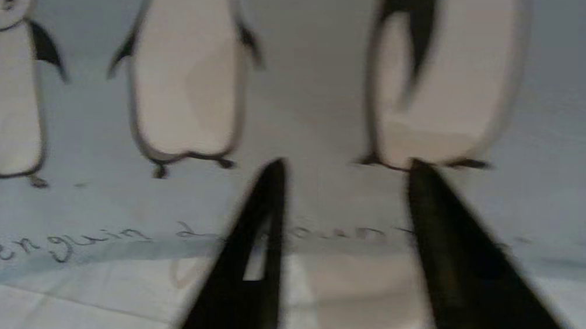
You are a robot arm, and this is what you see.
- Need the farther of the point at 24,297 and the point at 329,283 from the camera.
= point at 24,297
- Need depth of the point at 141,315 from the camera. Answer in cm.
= 29.7
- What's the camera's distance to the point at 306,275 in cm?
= 27.0
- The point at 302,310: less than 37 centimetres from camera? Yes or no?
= yes
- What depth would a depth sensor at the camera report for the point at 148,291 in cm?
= 30.0
